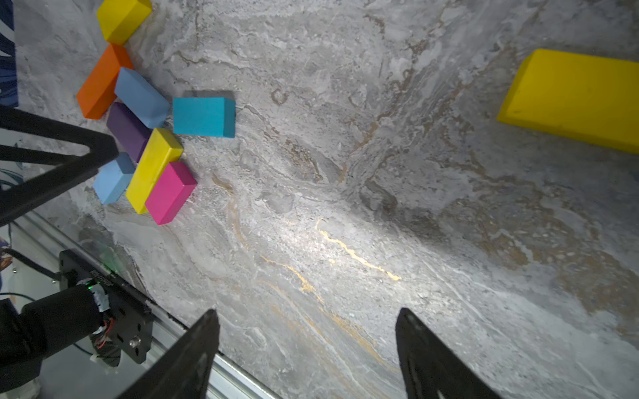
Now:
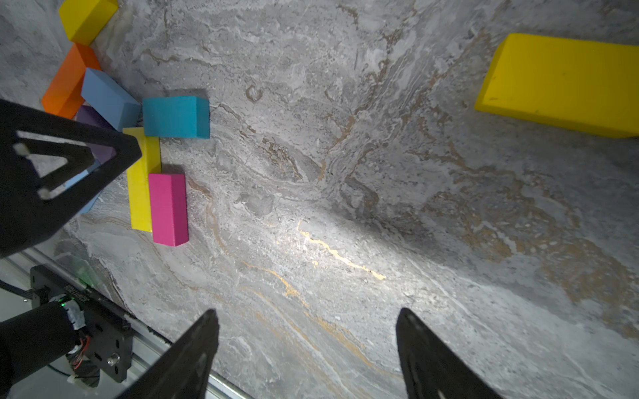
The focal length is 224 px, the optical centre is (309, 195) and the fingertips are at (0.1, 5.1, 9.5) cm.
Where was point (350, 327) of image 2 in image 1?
[364, 324]
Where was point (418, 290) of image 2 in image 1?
[432, 292]
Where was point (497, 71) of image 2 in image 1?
[522, 84]
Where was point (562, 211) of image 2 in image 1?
[581, 223]
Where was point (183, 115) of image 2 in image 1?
[211, 114]
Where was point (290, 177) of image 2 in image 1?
[311, 178]
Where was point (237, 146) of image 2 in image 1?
[260, 146]
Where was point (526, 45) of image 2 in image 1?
[552, 60]
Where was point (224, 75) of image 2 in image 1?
[250, 78]
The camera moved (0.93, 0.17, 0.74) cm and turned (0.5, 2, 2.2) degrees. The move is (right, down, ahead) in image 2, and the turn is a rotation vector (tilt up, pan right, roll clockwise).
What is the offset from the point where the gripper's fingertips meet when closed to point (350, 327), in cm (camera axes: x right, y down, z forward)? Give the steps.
In image 1: (364, 324)
Lens distortion: small
Corrected for the turn = (364, 324) rotated by (-0.5, -2, -2.2) degrees = (361, 323)
Parallax in x = 361 - 350 = 11 px
Pixels from centre = 361 - 309 = 52 px
Depth = (focal length * move right - pixels from centre * move ahead) / parallax = (224 * 0.93 - 52 * 0.74) / 11 = (208.32 - 38.48) / 11 = 169.84 / 11 = 15.4 cm
Right of the camera: about 2.9 cm
Down from the camera: about 8.4 cm
From the fingertips = (right, down, depth) - fingertips = (2.9, 8.4, 15.4) - (0.1, 5.1, 9.5) = (2.8, 3.3, 5.9) cm
Would the fingertips close on that exact spot? no
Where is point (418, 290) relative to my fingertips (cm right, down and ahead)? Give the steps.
In image 1: (432, 292)
Lens distortion: small
Corrected for the turn = (432, 292) rotated by (-0.5, -2, -2.2) degrees = (426, 288)
Parallax in x = 426 - 418 = 8 px, too small to triangulate
Estimated depth: about 14.5 cm
Right of the camera: about 7.1 cm
Down from the camera: about 5.8 cm
From the fingertips = (right, down, depth) - fingertips = (7.1, 5.8, 14.5) - (0.1, 5.1, 9.5) = (7.0, 0.7, 5.0) cm
Would the fingertips close on that exact spot? no
